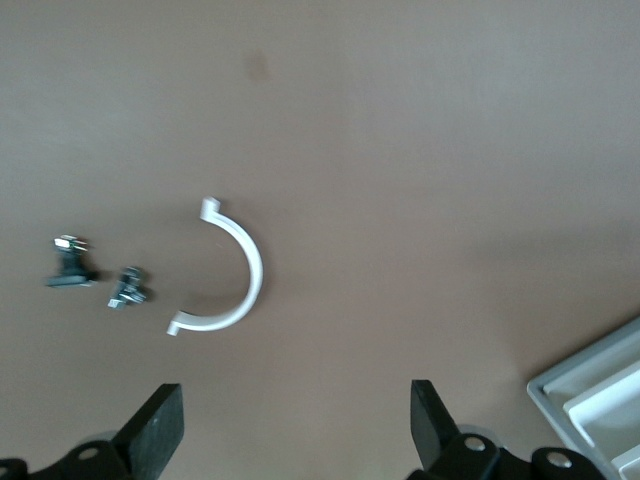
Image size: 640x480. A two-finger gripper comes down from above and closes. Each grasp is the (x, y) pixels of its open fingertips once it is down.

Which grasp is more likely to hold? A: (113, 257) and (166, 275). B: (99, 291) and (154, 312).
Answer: B

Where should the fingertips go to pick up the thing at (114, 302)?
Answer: [[111, 289], [148, 300]]

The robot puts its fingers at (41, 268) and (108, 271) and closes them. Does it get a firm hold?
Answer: Yes

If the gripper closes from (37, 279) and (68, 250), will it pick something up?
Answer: No

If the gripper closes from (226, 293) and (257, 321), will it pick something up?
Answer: Yes

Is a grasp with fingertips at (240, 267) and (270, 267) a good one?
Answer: Yes

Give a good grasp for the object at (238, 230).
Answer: [[242, 285], [266, 294]]

